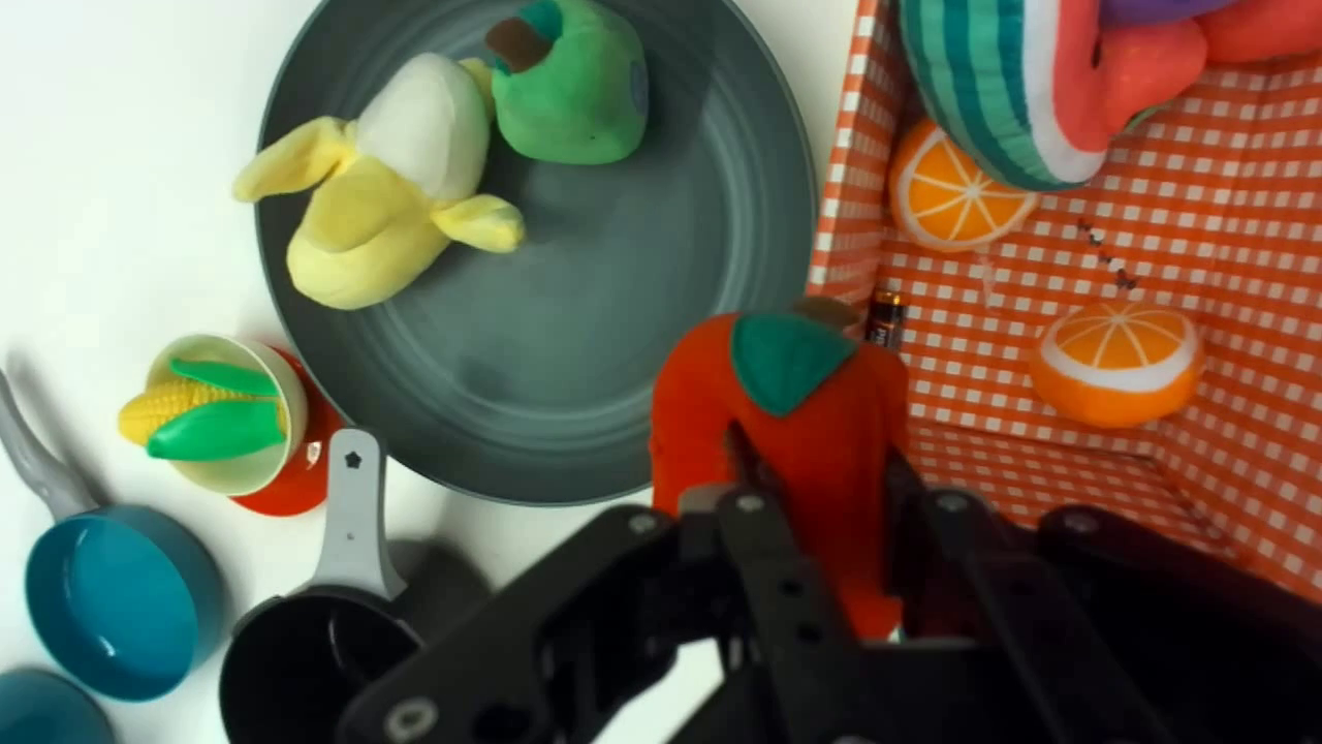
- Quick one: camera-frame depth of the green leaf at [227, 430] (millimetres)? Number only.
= 356
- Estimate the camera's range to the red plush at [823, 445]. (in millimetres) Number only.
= 148
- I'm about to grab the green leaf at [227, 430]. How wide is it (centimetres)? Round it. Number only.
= 3
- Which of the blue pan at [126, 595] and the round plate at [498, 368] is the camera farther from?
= blue pan
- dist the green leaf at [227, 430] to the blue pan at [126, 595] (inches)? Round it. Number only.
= 8
